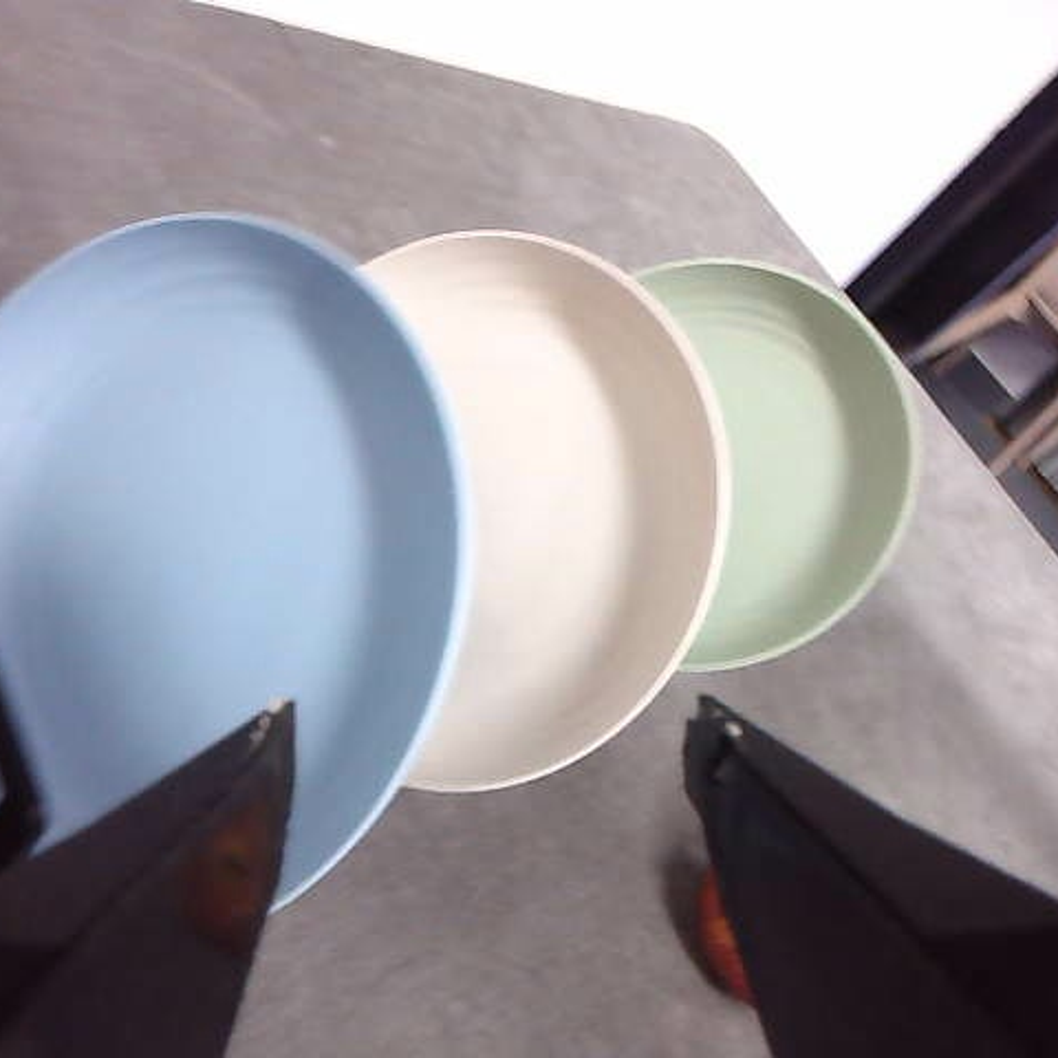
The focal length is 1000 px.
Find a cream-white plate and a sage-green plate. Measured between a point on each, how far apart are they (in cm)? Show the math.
Cream-white plate: pixel (578, 397), depth ≈ 37.1 cm
Sage-green plate: pixel (810, 384), depth ≈ 49.1 cm
Offset in the image plane ≈ 12.5 cm
Depth offset = 49.1 - 37.1 = 12.0 cm
Distance = √(offset in the image plane² + depth offset²) = √(12.5² + 12.0²) = 17.3 cm
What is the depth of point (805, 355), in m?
0.491
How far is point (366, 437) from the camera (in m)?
0.289
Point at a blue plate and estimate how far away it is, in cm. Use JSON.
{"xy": [186, 457], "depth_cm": 31.1}
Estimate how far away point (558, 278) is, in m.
0.366
